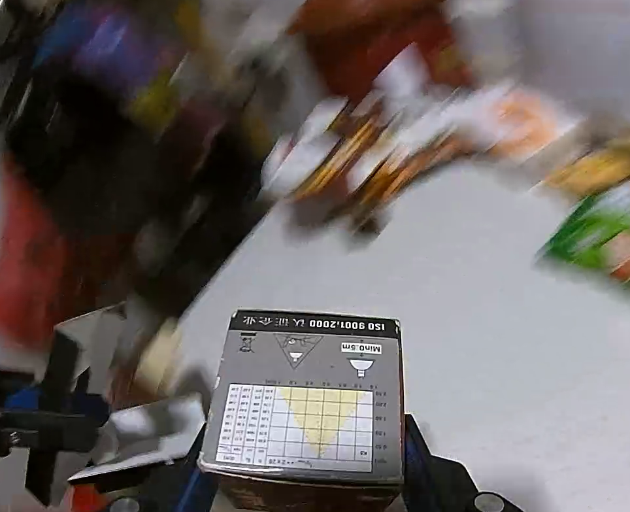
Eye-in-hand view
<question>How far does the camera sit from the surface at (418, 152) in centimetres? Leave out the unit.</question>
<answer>38.6</answer>
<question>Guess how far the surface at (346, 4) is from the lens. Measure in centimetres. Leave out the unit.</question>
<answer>38.8</answer>
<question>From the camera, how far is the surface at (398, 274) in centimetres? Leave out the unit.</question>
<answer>32.8</answer>
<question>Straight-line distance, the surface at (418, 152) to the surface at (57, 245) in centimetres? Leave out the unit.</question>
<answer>97.1</answer>
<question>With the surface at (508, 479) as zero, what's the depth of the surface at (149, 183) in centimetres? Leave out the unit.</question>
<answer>39.9</answer>
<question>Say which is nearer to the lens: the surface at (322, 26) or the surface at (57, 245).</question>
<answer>surface at (322, 26)</answer>
